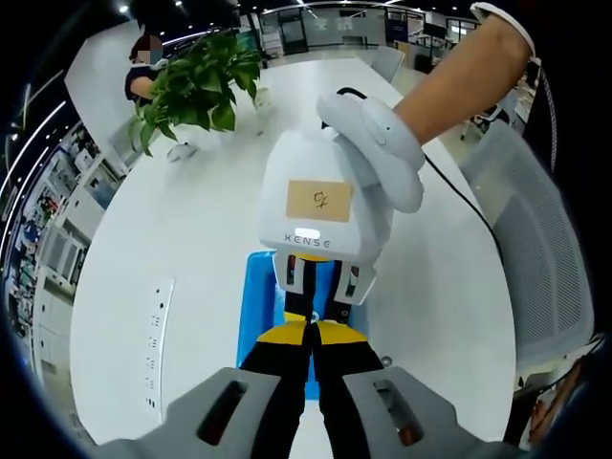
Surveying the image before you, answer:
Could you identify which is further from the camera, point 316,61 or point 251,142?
point 316,61

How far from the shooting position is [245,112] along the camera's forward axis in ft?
2.08

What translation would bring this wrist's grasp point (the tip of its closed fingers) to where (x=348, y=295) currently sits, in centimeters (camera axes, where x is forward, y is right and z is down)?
(4.1, 2.7, -0.5)

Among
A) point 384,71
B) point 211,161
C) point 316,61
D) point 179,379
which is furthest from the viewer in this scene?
point 316,61

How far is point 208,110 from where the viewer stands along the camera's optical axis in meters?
0.39

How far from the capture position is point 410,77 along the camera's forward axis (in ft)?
8.95

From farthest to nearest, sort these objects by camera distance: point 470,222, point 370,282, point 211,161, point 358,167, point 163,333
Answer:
point 211,161 → point 470,222 → point 163,333 → point 370,282 → point 358,167

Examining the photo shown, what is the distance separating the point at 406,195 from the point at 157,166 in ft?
2.58

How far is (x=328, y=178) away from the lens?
7.8 centimetres

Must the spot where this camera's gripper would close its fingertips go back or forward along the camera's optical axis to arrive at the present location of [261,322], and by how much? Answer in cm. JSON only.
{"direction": "forward", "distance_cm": 12.0}

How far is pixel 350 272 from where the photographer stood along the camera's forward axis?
0.15 meters

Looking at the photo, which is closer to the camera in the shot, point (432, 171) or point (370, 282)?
point (370, 282)

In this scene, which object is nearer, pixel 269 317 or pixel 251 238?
pixel 269 317

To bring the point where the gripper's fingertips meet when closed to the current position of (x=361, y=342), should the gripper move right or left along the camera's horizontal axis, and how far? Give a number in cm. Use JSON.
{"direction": "right", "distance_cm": 1.9}

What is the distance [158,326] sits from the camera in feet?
0.80

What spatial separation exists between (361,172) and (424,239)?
0.831ft

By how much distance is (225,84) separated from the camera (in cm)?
33.4

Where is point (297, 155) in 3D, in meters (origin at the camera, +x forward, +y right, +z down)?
(0.082, -0.005, -0.032)

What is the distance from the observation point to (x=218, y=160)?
47.0 cm

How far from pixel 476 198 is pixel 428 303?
0.950 ft

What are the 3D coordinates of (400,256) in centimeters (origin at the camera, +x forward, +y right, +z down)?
(26.7, 12.8, 3.8)

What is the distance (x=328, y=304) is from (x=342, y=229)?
0.11 metres

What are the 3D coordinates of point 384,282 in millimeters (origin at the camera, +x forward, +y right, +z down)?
(251, 100, 70)

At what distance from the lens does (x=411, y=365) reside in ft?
0.60

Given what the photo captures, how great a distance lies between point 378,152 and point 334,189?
23 mm

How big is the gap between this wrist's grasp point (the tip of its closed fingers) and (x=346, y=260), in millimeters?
56

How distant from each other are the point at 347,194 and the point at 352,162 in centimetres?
1.4
